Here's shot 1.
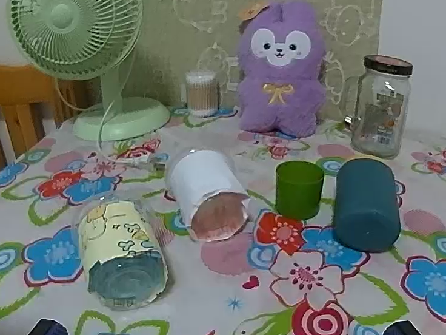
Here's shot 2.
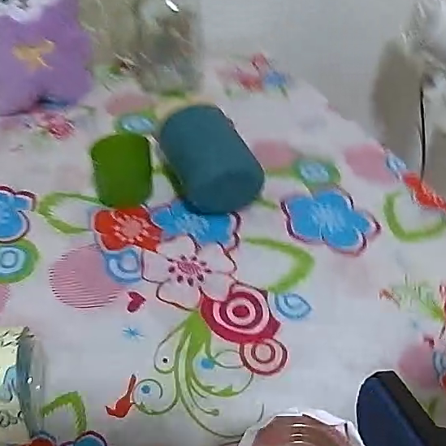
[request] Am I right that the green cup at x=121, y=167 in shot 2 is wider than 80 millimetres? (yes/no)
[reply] No
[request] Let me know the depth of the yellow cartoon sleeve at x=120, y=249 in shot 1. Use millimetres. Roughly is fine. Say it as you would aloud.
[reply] Two hundred fifty-eight millimetres
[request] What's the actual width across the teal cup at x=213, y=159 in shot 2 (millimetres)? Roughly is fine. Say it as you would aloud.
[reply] Sixty-eight millimetres
